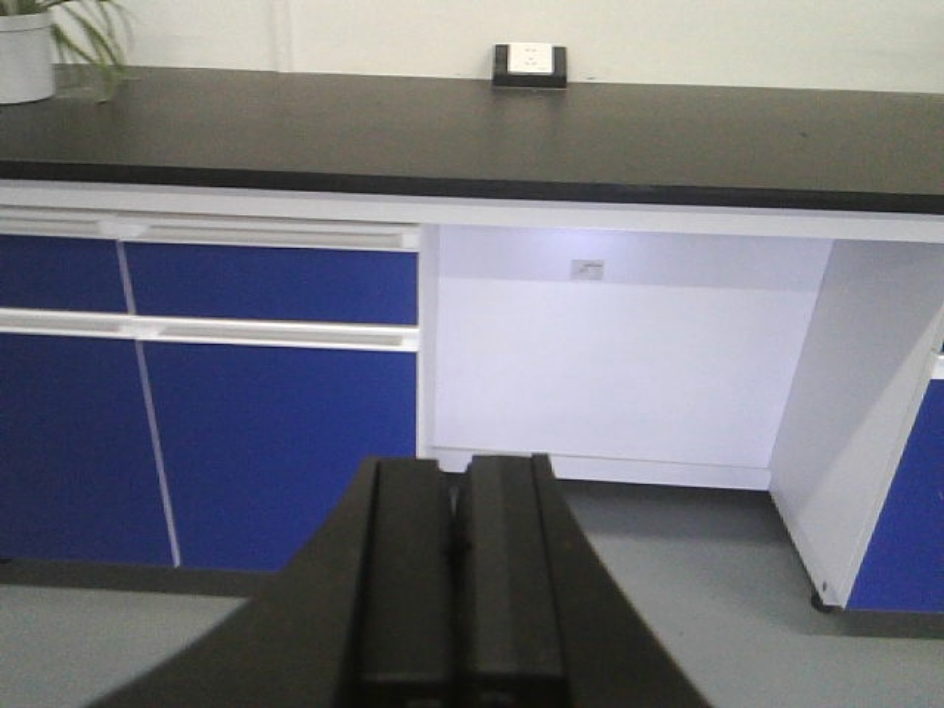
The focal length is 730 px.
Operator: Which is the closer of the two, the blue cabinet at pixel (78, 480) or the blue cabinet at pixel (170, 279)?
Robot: The blue cabinet at pixel (170, 279)
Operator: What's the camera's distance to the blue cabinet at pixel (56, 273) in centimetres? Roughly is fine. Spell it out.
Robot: Ninety-seven centimetres
